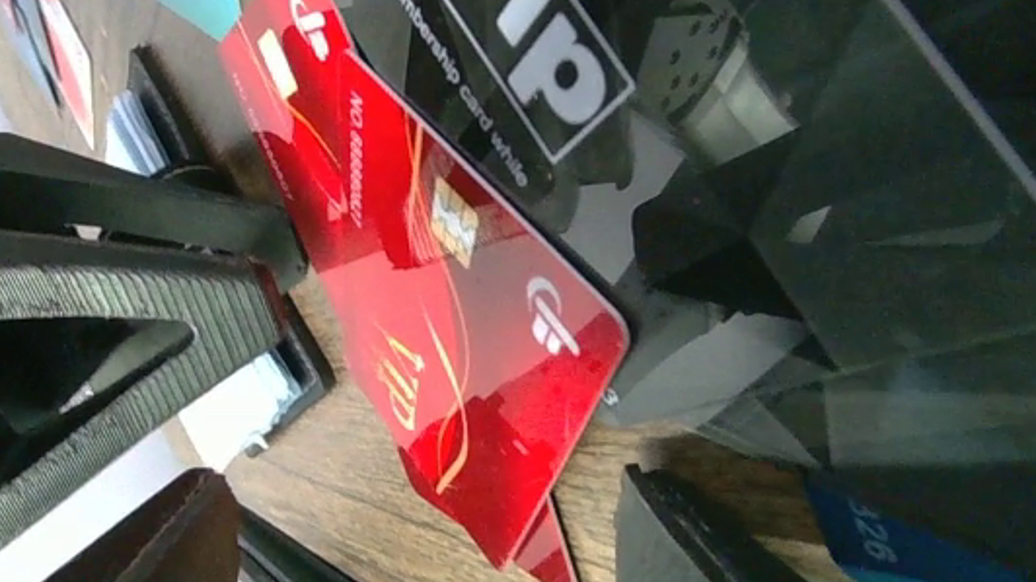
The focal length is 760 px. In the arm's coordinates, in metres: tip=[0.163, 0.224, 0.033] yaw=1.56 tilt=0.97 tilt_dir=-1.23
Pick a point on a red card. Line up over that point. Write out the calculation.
Red card: pixel (483, 349)
Where the gripper would land: (541, 442)
Error right in the picture ~ -0.012 m
Error up in the picture ~ 0.008 m
Picture right, in the arm's axes = (cos(yaw), sin(yaw)) = (cos(1.56), sin(1.56)) = (0.011, 1.000)
Picture up, in the arm's axes = (-sin(yaw), cos(yaw)) = (-1.000, 0.011)
Move = error right * picture right + error up * picture up = -0.012 * (0.011, 1.000) + 0.008 * (-1.000, 0.011) = (-0.008, -0.012) m
Goal = tip + move = (0.163, 0.224) + (-0.008, -0.012) = (0.155, 0.212) m
Distance to move = sqrt((-0.008)**2 + (-0.012)**2) = 0.014 m
Lined up already (within 0.02 m)? 0.014 < 0.02, so yes
